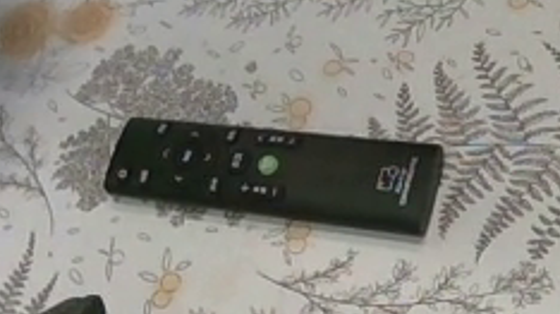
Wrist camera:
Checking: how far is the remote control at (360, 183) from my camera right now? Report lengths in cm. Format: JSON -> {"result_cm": 38.0}
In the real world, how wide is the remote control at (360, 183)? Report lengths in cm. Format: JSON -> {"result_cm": 3.6}
